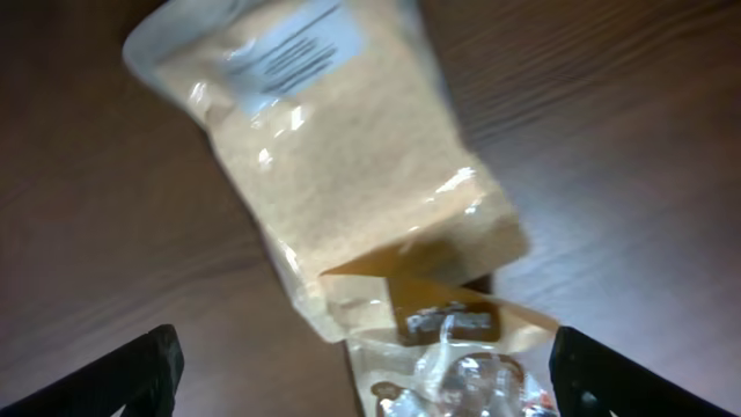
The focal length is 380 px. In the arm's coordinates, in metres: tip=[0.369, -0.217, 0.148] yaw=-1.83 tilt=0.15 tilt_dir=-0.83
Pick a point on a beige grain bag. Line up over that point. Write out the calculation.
Beige grain bag: pixel (346, 151)
Spot straight below the gripper: (349, 200)
Gap right in the image ≈ -0.001 m
Gap up in the image ≈ 0.028 m
Image right, in the arm's axes = (cos(yaw), sin(yaw)) = (cos(-1.83), sin(-1.83)) = (-0.256, -0.967)
Image up, in the arm's axes = (-sin(yaw), cos(yaw)) = (0.967, -0.256)
Move = gap right · image right + gap up · image up = -0.001 · (-0.256, -0.967) + 0.028 · (0.967, -0.256) = (0.027, -0.006) m
Target = tip + move = (0.369, -0.217) + (0.027, -0.006) = (0.396, -0.223) m
Length of the move = √(0.027² + (-0.006)²) = 0.028 m
Already lined up (within 0.02 m)? 0.028 ≥ 0.02, so no
